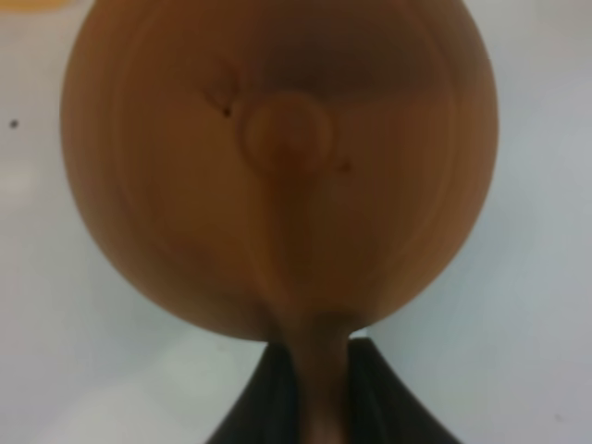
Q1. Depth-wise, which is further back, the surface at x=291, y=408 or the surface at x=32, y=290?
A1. The surface at x=32, y=290 is the farther one.

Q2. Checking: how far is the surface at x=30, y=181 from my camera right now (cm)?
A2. The depth is 15.6 cm.

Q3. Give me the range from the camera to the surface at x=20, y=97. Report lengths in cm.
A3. 14.9 cm, roughly.

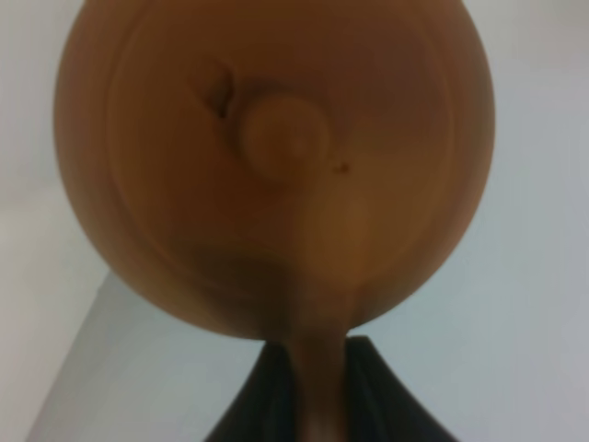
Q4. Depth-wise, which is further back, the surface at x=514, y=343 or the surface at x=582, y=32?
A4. The surface at x=514, y=343 is the farther one.

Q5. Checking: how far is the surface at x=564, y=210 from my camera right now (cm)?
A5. The depth is 23.3 cm.

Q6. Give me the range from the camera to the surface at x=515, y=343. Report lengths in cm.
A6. 25.2 cm, roughly.

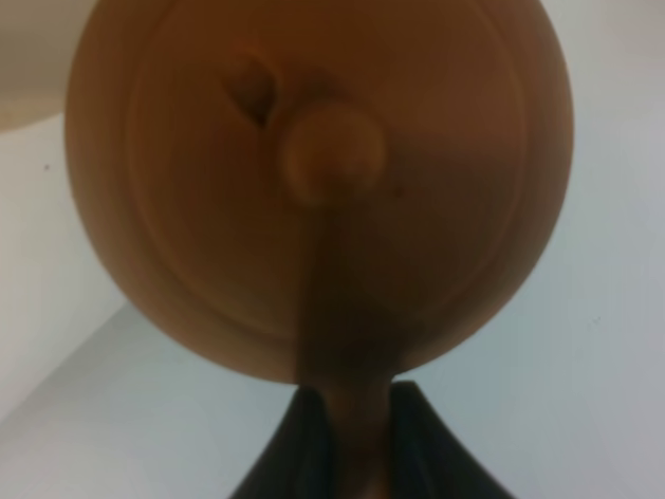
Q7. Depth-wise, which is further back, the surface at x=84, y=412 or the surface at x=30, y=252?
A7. The surface at x=84, y=412 is the farther one.

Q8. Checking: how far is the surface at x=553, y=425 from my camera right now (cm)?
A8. The depth is 50.1 cm.

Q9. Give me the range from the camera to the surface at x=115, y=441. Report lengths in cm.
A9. 51.2 cm, roughly.

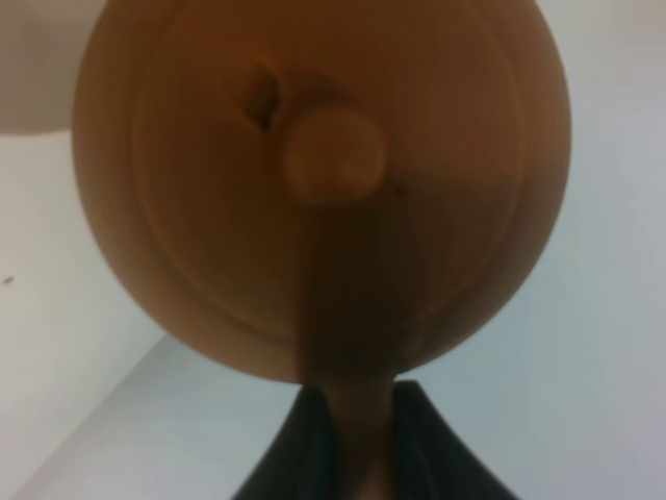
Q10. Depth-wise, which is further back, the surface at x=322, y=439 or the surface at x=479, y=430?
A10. The surface at x=479, y=430 is the farther one.

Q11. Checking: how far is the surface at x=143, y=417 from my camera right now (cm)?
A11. The depth is 53.1 cm.

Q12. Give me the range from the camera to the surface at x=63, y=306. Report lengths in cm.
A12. 32.4 cm, roughly.

